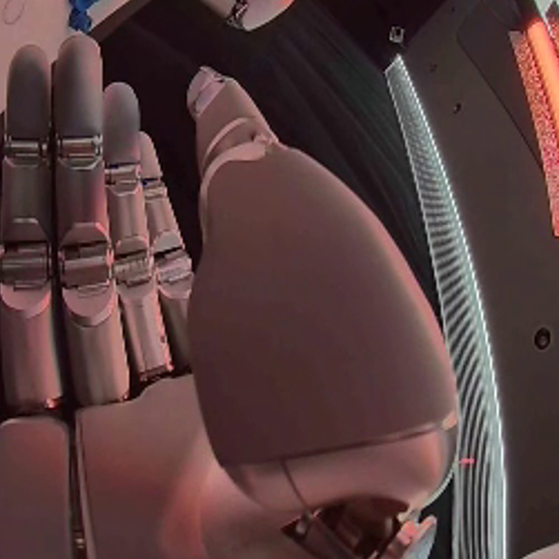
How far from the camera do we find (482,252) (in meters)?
1.787

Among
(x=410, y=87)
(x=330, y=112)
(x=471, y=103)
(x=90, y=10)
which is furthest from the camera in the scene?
(x=410, y=87)

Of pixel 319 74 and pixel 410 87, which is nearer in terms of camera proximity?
pixel 319 74

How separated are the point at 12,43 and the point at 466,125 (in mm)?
2717

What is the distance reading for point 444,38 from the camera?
7.859 feet

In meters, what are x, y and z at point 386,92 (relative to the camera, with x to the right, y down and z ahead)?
(1.166, -1.485, 2.771)

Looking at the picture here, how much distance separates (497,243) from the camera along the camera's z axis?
1.704m

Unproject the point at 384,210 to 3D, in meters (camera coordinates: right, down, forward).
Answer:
(0.600, -0.293, 1.650)

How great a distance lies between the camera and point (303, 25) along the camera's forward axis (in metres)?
1.770

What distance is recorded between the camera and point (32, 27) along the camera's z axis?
0.154m

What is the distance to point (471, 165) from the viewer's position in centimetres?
197.4

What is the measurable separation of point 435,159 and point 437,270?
0.789 metres

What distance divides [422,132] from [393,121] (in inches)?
11.12

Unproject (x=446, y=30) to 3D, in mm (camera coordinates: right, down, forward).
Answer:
(1812, -1888, 2380)

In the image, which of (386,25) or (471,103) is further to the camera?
(386,25)

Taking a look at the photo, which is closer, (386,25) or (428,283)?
(428,283)

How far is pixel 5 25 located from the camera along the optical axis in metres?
0.122

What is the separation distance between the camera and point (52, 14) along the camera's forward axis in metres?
0.170

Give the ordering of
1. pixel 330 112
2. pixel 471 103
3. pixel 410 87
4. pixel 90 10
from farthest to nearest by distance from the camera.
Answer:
pixel 410 87 > pixel 471 103 > pixel 330 112 > pixel 90 10

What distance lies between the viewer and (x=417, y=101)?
8.357 feet

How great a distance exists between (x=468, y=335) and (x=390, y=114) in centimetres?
173.0

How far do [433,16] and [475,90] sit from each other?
3.823 ft

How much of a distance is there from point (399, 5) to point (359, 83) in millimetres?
1260
